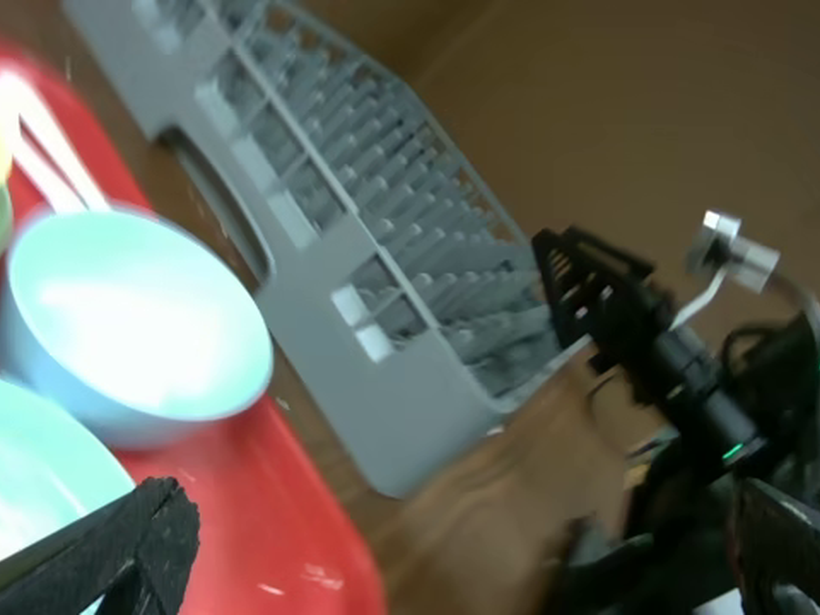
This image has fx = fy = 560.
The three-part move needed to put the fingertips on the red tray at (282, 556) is 3.5 in left, 6.3 in down and 4.8 in forward.
